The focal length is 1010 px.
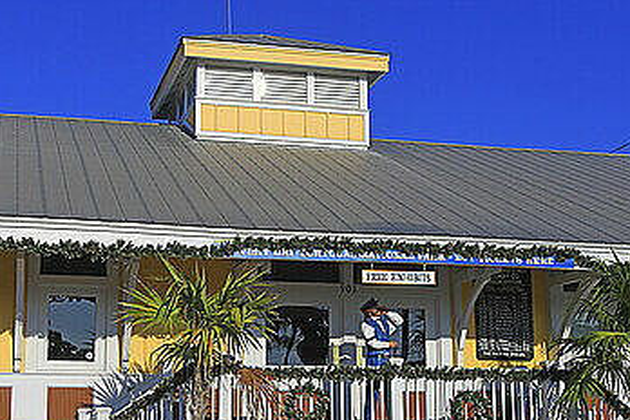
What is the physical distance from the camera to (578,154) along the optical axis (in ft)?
70.5

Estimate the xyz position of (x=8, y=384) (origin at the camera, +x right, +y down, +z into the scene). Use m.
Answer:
(-4.05, 2.30, 13.06)

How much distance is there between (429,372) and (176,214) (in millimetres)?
3773

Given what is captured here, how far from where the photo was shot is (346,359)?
47.9ft

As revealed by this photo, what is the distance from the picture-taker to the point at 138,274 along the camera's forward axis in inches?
546

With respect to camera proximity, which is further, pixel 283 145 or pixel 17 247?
pixel 283 145

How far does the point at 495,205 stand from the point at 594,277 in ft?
6.97

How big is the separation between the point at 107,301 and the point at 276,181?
3.24 metres

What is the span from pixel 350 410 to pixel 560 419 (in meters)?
2.69

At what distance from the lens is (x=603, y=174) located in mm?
19508

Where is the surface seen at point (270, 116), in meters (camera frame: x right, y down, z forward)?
(-0.79, -1.66, 18.11)

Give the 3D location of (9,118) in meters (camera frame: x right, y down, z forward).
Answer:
(-5.49, -1.65, 18.01)

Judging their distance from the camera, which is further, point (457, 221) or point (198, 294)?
point (457, 221)

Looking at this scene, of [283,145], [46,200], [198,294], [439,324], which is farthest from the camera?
[283,145]

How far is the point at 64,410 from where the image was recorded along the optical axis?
43.4ft

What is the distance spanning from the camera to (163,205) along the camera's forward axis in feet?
43.8

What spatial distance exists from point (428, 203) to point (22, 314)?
609 cm

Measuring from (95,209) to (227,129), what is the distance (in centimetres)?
555

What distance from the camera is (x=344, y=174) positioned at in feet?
53.9

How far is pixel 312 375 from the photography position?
39.9ft

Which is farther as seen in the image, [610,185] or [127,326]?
[610,185]

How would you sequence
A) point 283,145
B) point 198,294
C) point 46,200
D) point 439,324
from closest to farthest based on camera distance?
point 198,294
point 46,200
point 439,324
point 283,145

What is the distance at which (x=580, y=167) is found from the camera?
20.1m
